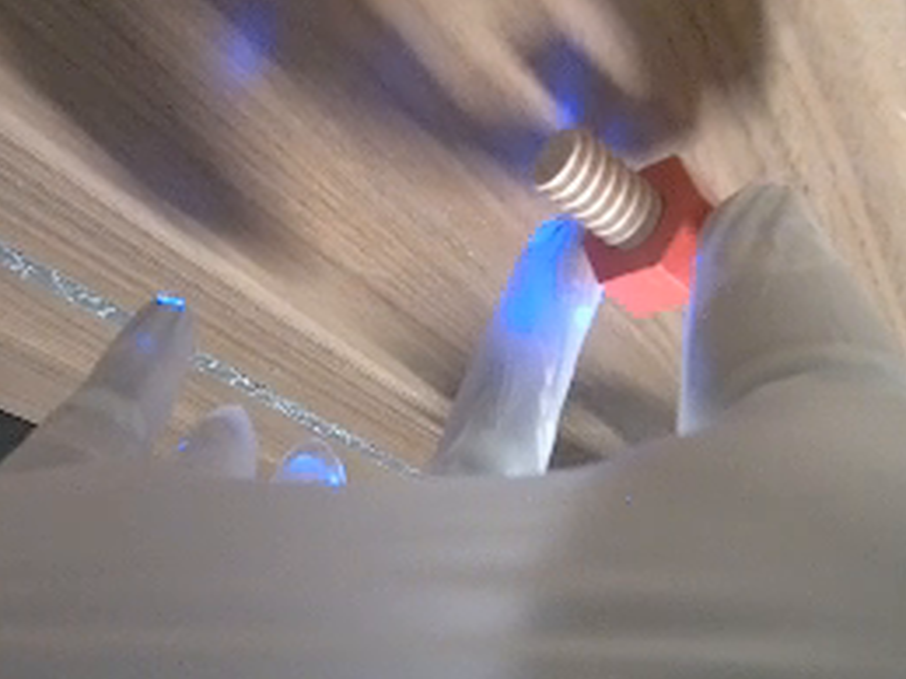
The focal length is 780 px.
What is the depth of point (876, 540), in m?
0.063
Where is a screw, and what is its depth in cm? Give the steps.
Position in the image: (585, 180)
Endpoints: (546, 145), (645, 234)
Apparent size = sqrt((645 - 546)**2 + (234 - 145)**2) = 133 px
Physical size ~ 2.1 cm
Depth = focal length * physical size / apparent size = 780 * 2.1 / 133 = 12.3 cm
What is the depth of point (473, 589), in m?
0.065
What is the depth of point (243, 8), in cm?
14.0
